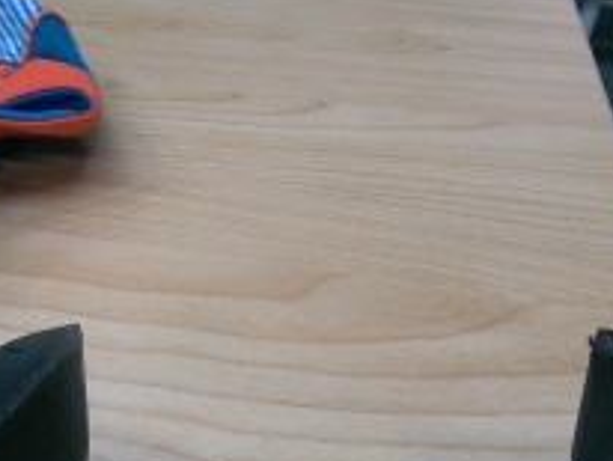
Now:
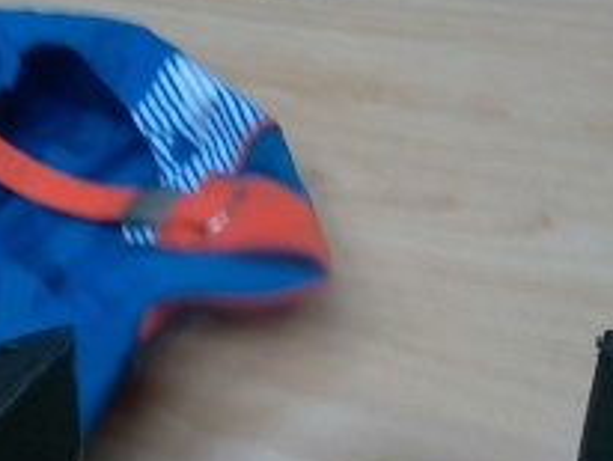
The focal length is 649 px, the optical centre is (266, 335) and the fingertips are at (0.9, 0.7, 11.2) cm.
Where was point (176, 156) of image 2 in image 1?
out of view
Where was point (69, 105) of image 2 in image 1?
out of view
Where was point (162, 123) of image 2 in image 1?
out of view
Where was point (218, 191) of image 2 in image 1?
[0, 70]
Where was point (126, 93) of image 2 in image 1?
out of view
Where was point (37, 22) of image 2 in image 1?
out of view
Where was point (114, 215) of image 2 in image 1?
out of view
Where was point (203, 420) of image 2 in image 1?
out of view
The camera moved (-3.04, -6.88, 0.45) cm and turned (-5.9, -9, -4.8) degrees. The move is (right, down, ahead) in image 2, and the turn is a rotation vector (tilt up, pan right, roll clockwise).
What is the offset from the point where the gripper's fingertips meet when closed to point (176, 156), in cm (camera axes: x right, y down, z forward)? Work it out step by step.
Same point in image 1: out of view, so can't triangulate
Estimated depth: about 22.9 cm
Right of the camera = (x - centre x) * depth / focal length = (176 - 266) * 22.9 / 649 = -3.2 cm
Down from the camera = (y - centre y) * depth / focal length = (156 - 335) * 22.9 / 649 = -6.3 cm
From the fingertips = (right, down, depth) - fingertips = (-3.2, -6.3, 22.9) - (0.9, 0.7, 11.2) = (-4.1, -7.0, 11.7) cm
Would closing now pinch that exact spot? no
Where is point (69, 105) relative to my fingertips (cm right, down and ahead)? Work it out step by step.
Same point in image 1: out of view, so can't triangulate
Estimated depth: about 25.6 cm
Right of the camera = (x - centre x) * depth / focal length = (69 - 266) * 25.6 / 649 = -7.8 cm
Down from the camera = (y - centre y) * depth / focal length = (105 - 335) * 25.6 / 649 = -9.1 cm
From the fingertips = (right, down, depth) - fingertips = (-7.8, -9.1, 25.6) - (0.9, 0.7, 11.2) = (-8.7, -9.8, 14.4) cm
Would closing now pinch that exact spot? no
